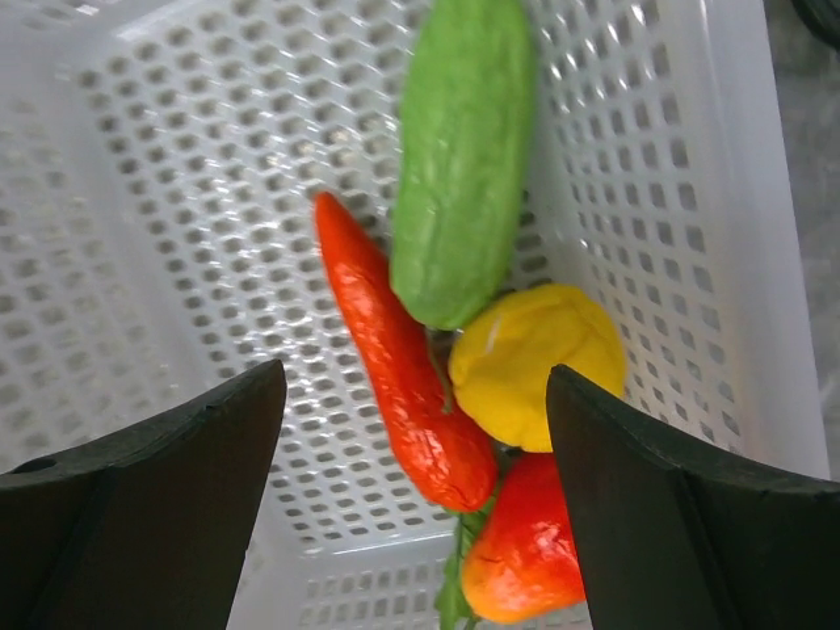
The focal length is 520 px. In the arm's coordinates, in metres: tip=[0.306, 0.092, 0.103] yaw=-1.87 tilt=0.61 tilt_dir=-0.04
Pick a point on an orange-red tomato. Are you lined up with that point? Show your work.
Orange-red tomato: at (520, 576)
Where the gripper would land if lowered vertically: (440, 325)
Gap right in the picture ≈ 0.035 m
Gap up in the picture ≈ -0.098 m
Picture right, in the arm's axes = (cos(yaw), sin(yaw)) = (cos(-1.87), sin(-1.87)) = (-0.295, -0.956)
Picture up, in the arm's axes = (-sin(yaw), cos(yaw)) = (0.956, -0.295)
Move = gap right × picture right + gap up × picture up = 0.035 × (-0.295, -0.956) + (-0.098) × (0.956, -0.295) = (-0.104, -0.005) m
Goal = tip + move = (0.306, 0.092) + (-0.104, -0.005) = (0.202, 0.087) m
Length of the move = √((-0.104)² + (-0.005)²) = 0.104 m
Lined up (within 0.02 m)? 0.104 ≥ 0.02, so no
